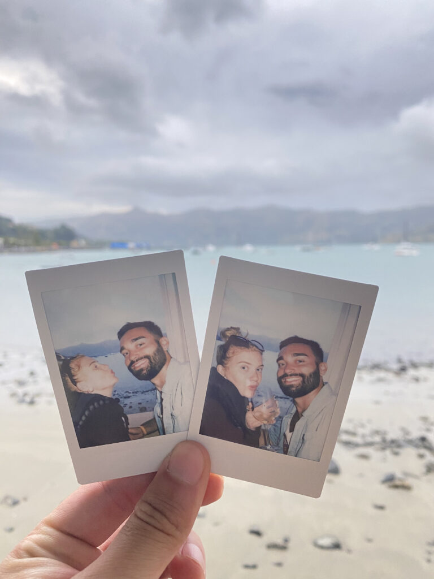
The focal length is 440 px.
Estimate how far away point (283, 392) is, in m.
0.156
